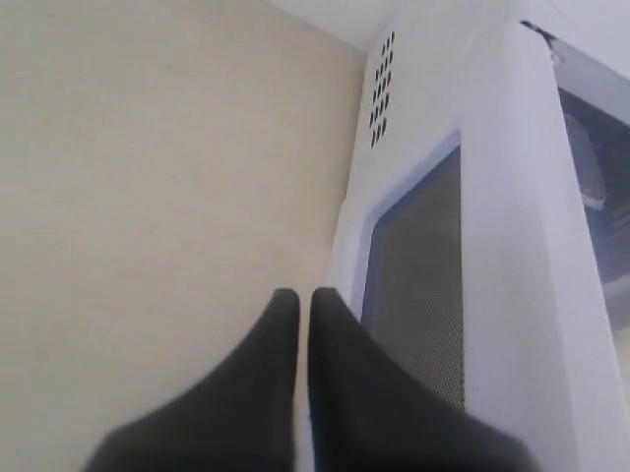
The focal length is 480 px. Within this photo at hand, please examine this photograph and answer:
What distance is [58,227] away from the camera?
1.235 ft

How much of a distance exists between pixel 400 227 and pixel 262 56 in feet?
1.04

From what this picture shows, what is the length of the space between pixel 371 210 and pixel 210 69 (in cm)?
25.8

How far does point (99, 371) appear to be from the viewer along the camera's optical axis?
1.098 feet

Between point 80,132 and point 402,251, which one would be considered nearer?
point 402,251

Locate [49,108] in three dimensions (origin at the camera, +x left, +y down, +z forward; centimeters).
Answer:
(23.1, -9.3, 43.0)

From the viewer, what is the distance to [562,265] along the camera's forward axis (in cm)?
19.4

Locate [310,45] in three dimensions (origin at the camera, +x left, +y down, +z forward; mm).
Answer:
(3, -218, 629)

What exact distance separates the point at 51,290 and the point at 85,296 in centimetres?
2.2

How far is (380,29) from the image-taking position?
0.61m

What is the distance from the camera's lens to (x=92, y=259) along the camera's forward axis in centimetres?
37.3

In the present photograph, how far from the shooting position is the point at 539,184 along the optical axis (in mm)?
216

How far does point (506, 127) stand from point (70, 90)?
1.259 ft

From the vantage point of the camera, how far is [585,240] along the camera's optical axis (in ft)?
0.68

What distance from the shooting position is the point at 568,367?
0.554 feet

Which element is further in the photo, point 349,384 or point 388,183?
point 388,183

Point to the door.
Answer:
(423, 275)

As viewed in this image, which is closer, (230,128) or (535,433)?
(535,433)
